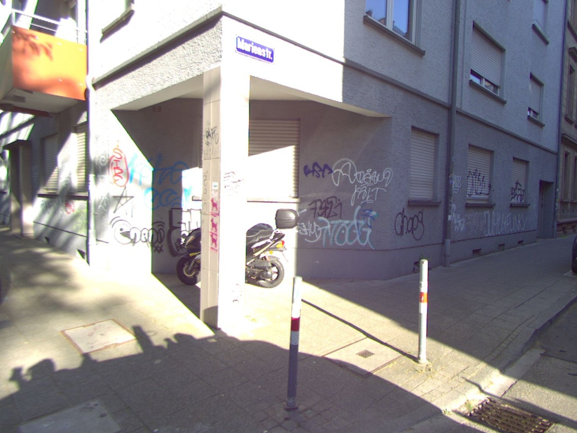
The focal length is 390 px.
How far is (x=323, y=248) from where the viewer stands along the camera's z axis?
6.85 meters

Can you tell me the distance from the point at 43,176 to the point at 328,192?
830 cm

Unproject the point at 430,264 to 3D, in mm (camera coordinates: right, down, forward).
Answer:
(2906, 946, 7822)

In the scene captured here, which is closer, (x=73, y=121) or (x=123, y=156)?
(x=123, y=156)

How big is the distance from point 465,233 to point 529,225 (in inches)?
205

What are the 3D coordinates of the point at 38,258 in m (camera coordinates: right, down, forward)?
(-5.08, 0.82, 8.09)

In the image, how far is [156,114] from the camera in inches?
268

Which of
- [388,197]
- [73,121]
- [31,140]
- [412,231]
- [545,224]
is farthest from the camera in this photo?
[545,224]

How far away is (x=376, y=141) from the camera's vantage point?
22.0 ft

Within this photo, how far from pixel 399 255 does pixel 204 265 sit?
12.9 feet

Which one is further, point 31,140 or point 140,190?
point 31,140

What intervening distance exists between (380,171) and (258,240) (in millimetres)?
2504

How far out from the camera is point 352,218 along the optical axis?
6811mm

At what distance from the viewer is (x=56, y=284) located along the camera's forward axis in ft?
19.6

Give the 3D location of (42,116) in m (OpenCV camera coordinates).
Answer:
(-6.41, -2.51, 10.34)

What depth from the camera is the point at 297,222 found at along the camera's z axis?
603 cm

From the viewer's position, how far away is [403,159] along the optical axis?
274 inches

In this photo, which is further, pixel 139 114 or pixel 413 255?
pixel 413 255

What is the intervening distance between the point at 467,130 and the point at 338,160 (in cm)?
398

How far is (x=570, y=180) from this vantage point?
1676 cm

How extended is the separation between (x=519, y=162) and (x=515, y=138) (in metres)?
1.08

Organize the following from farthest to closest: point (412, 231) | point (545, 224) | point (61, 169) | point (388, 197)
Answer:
point (545, 224)
point (61, 169)
point (412, 231)
point (388, 197)

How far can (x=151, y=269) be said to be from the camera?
698cm
